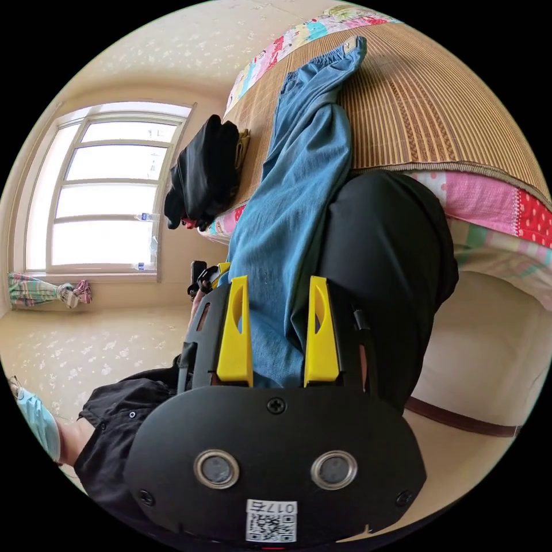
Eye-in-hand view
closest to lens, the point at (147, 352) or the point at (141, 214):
The point at (147, 352)
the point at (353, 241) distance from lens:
5.4 in
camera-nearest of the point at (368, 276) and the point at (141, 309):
The point at (368, 276)
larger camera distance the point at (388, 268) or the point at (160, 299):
The point at (160, 299)
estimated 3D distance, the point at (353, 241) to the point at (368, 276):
1.4 in
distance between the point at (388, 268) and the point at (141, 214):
77.3 in
